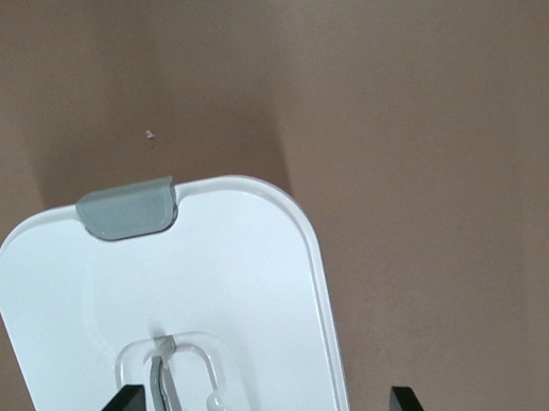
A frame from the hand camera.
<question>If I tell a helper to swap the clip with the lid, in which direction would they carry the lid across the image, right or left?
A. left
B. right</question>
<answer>A</answer>
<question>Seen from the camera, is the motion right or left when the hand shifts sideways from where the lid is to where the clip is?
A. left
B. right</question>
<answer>A</answer>
